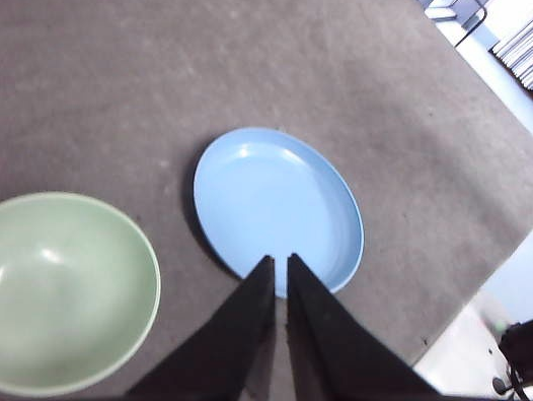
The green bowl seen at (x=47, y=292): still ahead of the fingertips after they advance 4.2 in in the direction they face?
yes
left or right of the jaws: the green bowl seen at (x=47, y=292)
left
